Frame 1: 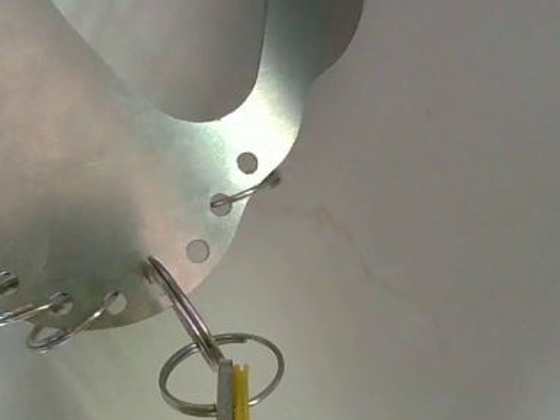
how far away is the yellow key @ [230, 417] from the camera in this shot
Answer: Depth: 70 mm.
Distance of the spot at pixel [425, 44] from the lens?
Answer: 150 mm, roughly.
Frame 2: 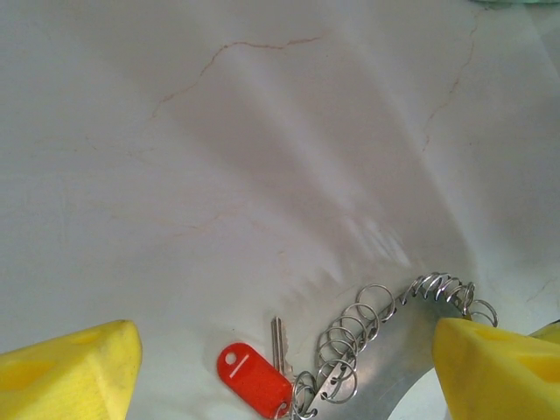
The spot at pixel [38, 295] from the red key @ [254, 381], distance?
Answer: About 113 mm, straight-line.
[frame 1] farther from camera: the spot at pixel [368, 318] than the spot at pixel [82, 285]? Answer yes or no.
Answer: Yes
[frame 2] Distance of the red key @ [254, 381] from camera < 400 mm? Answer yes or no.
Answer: Yes
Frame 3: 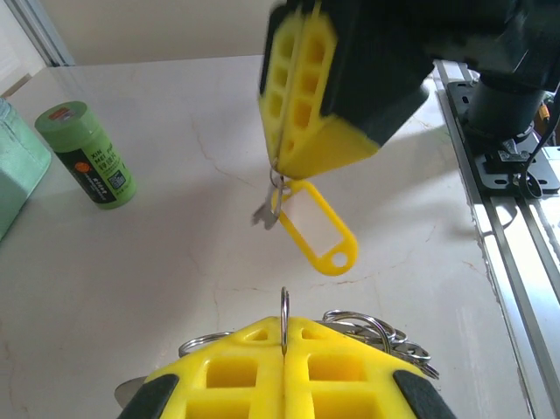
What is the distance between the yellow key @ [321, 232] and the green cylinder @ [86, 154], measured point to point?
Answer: The distance is about 279 mm.
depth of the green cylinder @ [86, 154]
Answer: 328 mm from the camera.
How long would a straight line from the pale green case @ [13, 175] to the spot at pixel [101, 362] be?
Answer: Roughly 256 mm.
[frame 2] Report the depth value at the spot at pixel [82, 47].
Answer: I'd say 180 mm.
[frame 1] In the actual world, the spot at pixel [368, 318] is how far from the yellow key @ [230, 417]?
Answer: approx 85 mm
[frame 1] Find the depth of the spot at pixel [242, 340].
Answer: About 138 mm from the camera.
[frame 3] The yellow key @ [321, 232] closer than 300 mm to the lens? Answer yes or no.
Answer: Yes
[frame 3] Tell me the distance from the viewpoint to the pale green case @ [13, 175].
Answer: Roughly 386 mm from the viewpoint.
